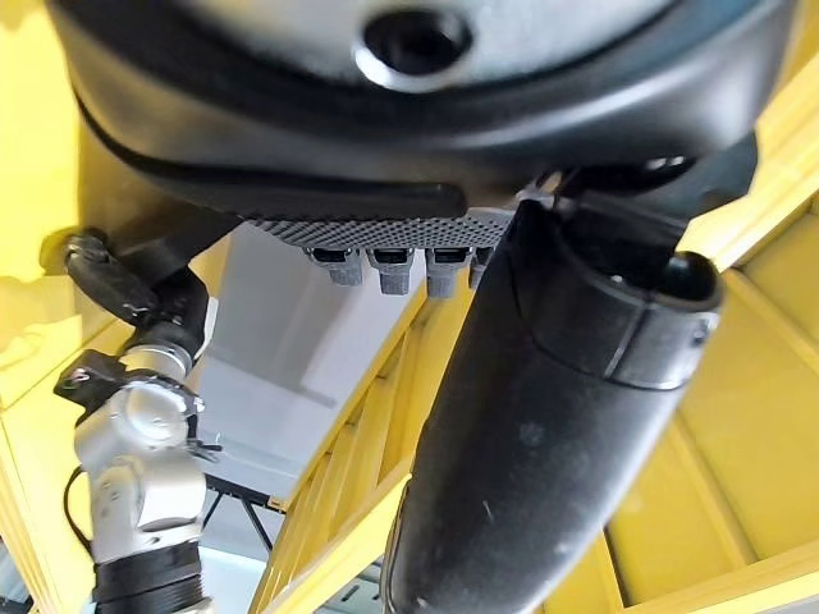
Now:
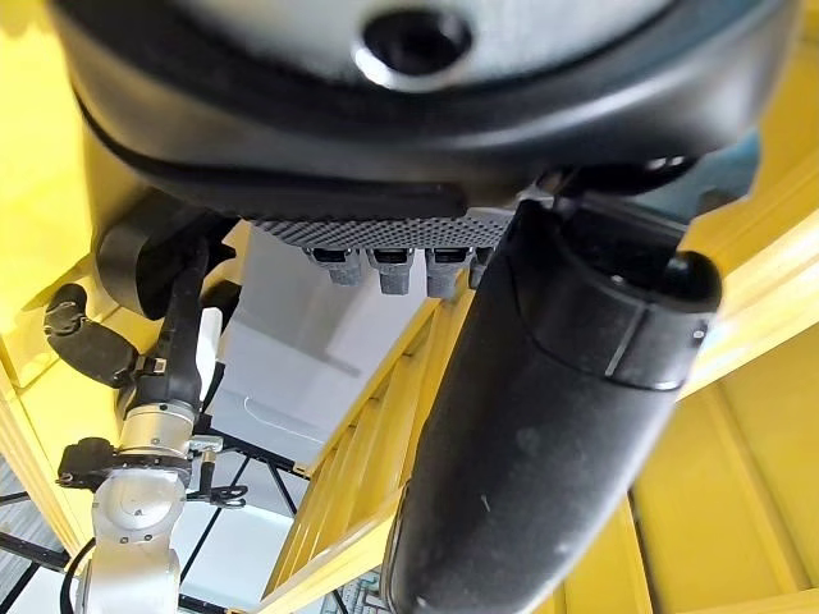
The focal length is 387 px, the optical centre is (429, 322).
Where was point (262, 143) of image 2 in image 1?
on the gripper
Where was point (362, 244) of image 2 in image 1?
on the gripper
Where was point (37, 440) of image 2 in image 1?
[13, 465]
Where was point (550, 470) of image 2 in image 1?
on the gripper
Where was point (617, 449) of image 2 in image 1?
on the gripper
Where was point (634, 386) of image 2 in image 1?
on the gripper
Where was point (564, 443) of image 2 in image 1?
on the gripper
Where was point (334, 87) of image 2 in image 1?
on the gripper
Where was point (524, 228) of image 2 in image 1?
on the gripper
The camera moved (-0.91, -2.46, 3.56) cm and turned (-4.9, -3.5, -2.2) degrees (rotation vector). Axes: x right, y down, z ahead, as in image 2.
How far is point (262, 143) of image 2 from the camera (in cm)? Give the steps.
In image 1: it moves with the camera, so can't triangulate
Depth: about 5.1 cm
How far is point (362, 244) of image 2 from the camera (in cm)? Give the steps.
In image 1: it moves with the camera, so can't triangulate
Depth: about 9.0 cm
